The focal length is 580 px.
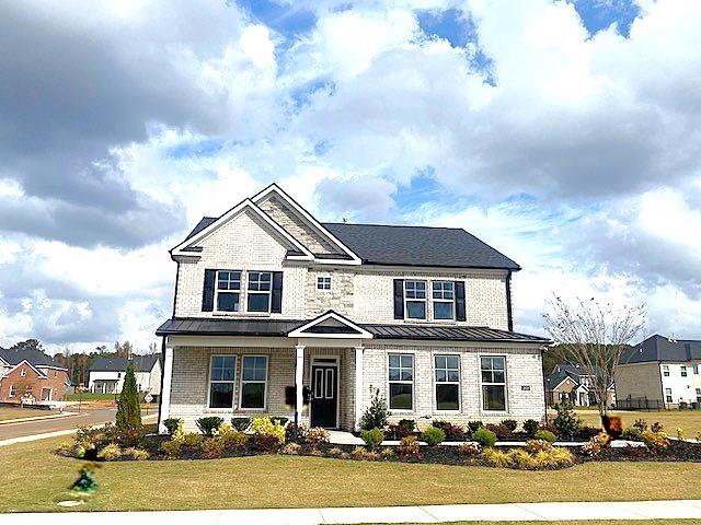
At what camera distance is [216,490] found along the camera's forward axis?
1160cm

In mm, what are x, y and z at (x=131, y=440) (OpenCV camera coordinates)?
(-6442, 5247, 17125)

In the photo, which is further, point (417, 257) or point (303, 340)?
point (417, 257)

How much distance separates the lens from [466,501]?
1095 cm

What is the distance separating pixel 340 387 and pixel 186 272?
7.34 m

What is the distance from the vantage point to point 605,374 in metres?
26.3

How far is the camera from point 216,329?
20172 millimetres

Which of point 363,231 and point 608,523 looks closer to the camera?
point 608,523

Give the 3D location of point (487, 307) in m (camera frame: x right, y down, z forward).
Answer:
(5.81, 1.92, 24.53)

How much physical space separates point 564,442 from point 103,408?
54448 mm

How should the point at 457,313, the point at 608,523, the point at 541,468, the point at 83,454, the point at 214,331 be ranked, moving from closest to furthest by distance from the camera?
the point at 83,454, the point at 608,523, the point at 541,468, the point at 214,331, the point at 457,313

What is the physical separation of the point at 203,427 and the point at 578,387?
6647 cm

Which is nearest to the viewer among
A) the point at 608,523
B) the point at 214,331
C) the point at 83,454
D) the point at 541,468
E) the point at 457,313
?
the point at 83,454

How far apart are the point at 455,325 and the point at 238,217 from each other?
9.83m

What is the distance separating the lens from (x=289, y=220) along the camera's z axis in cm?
2420

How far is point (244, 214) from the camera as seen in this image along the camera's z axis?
75.7 feet

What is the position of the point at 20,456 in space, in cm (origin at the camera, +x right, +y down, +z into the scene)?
(-964, 567, 1695)

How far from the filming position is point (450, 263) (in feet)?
80.4

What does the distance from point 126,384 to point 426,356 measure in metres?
10.4

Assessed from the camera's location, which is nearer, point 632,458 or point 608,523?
point 608,523

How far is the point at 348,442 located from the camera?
701 inches

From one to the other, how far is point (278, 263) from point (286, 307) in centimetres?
180

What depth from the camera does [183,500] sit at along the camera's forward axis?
10.7m
